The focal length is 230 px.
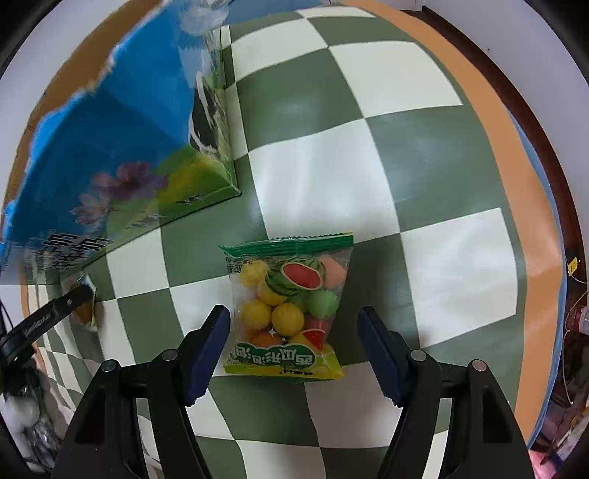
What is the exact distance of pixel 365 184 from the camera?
12.4 cm

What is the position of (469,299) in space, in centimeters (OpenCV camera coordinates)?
(10.9, 3.3, 10.6)

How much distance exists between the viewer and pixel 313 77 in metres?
0.130

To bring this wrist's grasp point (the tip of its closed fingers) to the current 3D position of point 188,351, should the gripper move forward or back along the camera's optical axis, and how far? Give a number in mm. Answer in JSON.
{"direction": "back", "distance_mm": 58}

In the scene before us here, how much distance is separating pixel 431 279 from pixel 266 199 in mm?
109

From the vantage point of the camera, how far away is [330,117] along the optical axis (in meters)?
0.127

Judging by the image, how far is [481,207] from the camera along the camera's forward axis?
0.344 feet

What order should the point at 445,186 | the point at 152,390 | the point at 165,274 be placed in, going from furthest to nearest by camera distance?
the point at 165,274
the point at 445,186
the point at 152,390

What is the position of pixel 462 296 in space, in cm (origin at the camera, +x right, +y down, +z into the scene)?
(10.3, 3.0, 10.7)

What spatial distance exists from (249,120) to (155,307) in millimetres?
156

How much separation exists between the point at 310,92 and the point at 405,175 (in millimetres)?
84

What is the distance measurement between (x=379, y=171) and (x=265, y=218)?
2.89 inches

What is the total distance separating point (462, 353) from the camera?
10.4 cm

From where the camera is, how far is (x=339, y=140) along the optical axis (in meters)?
0.127

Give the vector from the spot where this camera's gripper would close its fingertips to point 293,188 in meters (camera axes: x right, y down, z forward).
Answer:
(0.001, -0.070, 0.004)

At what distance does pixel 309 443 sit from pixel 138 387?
0.470 ft

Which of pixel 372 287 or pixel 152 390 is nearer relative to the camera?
pixel 152 390

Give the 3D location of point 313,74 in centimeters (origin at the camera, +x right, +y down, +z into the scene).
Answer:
(1.6, -12.4, 13.0)

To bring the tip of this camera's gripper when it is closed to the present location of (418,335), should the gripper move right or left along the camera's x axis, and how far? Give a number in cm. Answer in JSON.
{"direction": "right", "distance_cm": 7.4}

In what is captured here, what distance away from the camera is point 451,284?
11.0cm

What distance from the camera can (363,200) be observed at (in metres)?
0.124

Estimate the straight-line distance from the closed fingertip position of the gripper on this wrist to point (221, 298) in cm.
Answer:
4.8

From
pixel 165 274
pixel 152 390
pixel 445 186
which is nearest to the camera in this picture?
pixel 152 390

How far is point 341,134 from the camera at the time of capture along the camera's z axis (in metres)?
0.126

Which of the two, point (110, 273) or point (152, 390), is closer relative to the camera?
point (152, 390)

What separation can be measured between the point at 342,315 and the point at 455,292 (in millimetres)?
71
